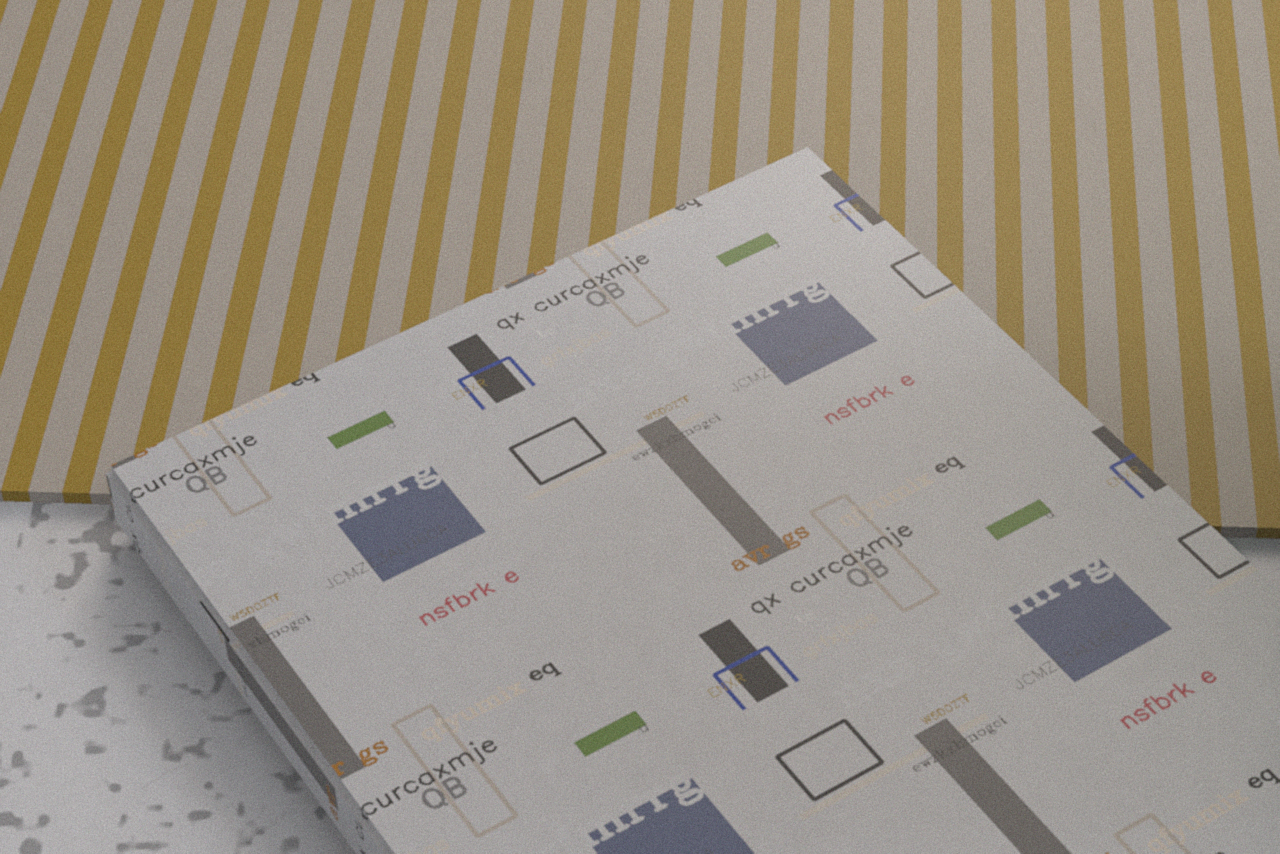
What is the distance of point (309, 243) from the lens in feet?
1.55

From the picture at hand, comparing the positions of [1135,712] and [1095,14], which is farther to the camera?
[1095,14]

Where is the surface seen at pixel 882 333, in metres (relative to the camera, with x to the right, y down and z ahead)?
(0.035, -0.013, 0.441)

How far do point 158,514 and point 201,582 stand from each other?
14 mm

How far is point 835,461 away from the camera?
424 millimetres

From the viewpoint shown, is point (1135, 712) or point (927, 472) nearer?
point (1135, 712)

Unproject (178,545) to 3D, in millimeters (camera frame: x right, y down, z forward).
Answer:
(-62, 16, 417)

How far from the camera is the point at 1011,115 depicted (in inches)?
19.28

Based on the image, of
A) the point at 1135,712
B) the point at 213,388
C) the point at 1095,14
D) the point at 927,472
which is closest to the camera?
the point at 1135,712

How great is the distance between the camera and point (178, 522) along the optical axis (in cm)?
42.0

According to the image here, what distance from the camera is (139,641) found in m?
0.42

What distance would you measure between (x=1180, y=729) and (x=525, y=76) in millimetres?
169

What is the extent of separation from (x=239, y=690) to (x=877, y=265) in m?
0.11

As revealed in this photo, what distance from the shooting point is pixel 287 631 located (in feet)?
1.33

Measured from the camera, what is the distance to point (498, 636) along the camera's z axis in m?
0.40

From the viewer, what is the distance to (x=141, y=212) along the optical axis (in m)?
0.48

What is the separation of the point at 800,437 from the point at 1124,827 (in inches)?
3.03

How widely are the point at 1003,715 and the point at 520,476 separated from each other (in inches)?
2.99

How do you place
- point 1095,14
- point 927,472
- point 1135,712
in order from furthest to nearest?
point 1095,14, point 927,472, point 1135,712

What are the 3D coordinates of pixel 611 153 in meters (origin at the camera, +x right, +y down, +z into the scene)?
(-0.004, -0.043, 0.486)

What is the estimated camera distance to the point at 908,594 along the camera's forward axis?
407 millimetres

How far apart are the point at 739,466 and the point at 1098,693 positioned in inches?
2.39

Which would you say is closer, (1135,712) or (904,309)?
(1135,712)
